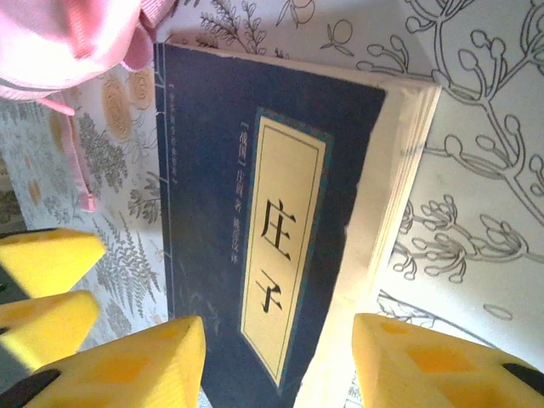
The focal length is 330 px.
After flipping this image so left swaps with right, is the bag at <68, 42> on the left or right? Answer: right
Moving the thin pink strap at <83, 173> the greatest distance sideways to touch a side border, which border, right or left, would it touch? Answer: right
